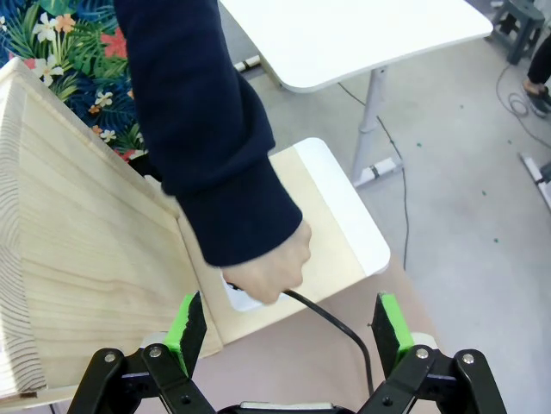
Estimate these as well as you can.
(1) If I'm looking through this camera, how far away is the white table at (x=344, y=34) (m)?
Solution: 0.576m
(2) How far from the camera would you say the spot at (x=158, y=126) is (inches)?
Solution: 7.9in
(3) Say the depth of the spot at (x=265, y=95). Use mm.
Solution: 1653mm
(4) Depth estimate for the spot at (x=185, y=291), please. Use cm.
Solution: 31.0cm
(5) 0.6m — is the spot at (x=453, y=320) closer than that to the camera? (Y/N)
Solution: N
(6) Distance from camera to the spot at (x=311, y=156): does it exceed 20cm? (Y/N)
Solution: Y
